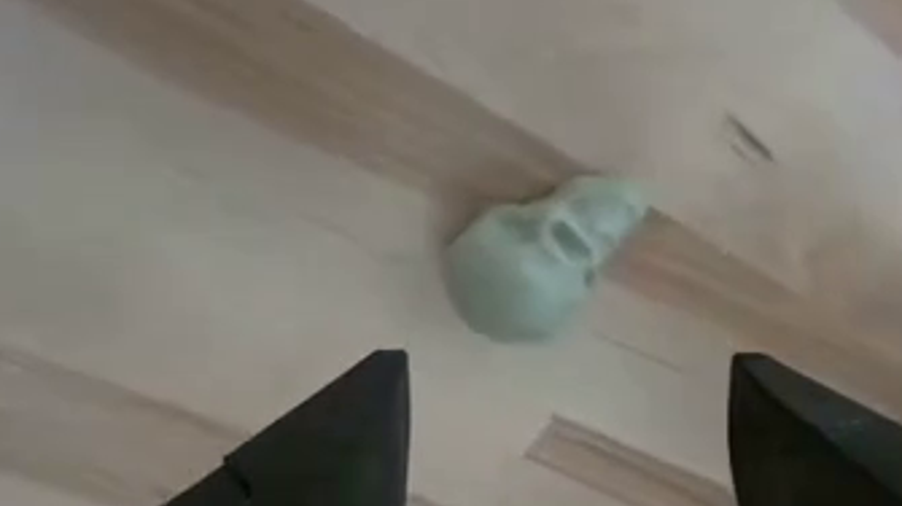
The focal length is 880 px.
(1) Judging by the image, how wide do you think the beige-grey plastic skull is?
Solution: 0.8 inches
(2) Okay, and how long is the beige-grey plastic skull?
a) 1.4 inches
b) 2.9 inches
Solution: a) 1.4 inches
(3) Depth to the beige-grey plastic skull, please.
a) 5.7 inches
b) 20.0 inches
c) 10.6 inches
d) 3.0 inches
Solution: a) 5.7 inches
